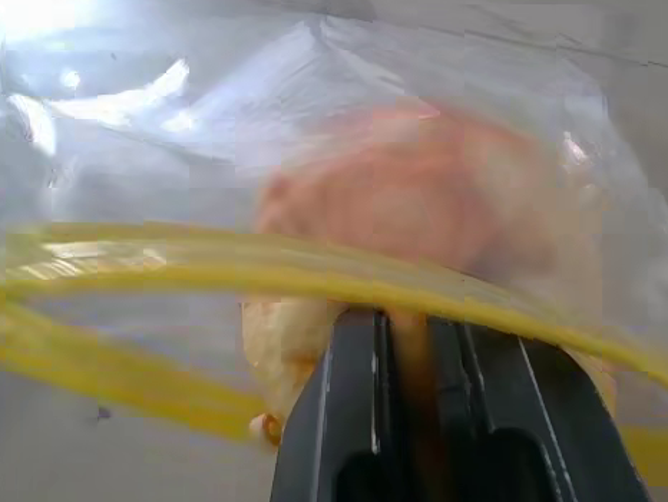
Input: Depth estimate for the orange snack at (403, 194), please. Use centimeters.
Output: The distance from the camera to the orange snack at (403, 194) is 9.8 cm.
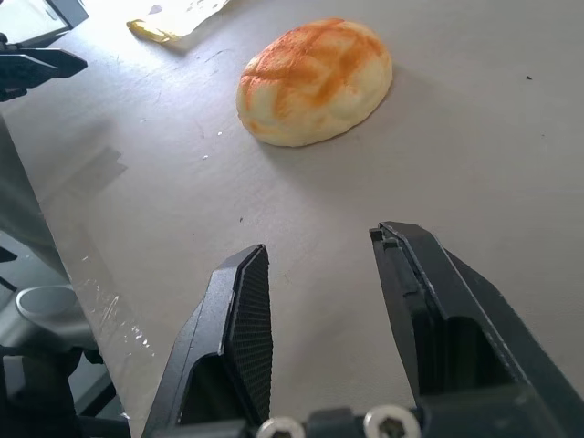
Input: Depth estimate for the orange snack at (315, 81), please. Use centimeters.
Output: The distance from the camera to the orange snack at (315, 81) is 17.6 cm.
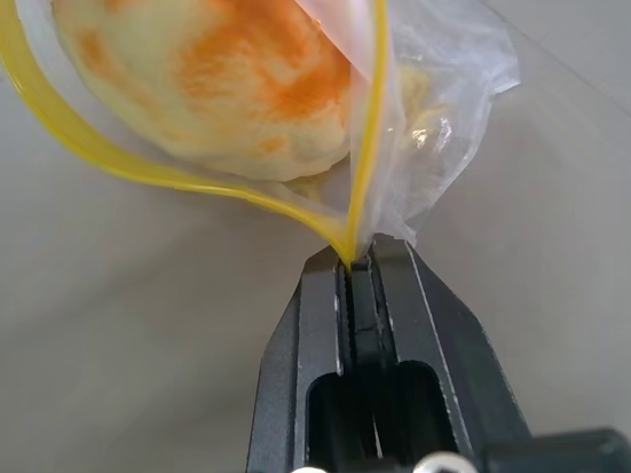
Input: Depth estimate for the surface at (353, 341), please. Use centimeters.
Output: The distance from the camera to the surface at (353, 341) is 7.0 cm.
